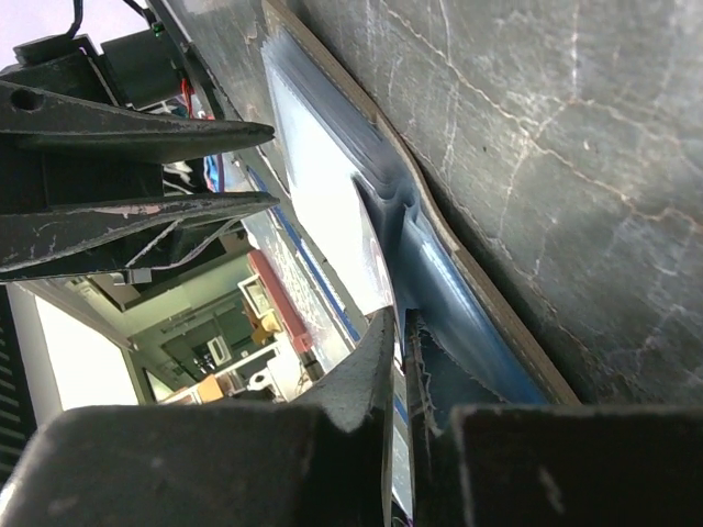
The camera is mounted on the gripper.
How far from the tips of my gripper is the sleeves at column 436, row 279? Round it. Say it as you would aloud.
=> Three centimetres.
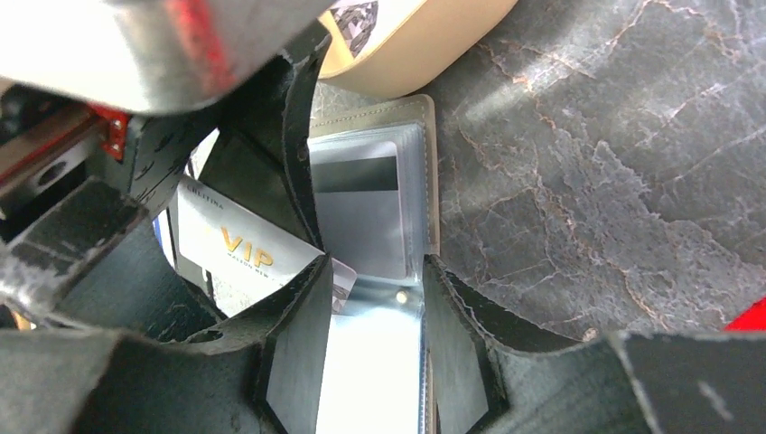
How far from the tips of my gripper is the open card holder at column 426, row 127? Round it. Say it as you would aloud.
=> Six centimetres.
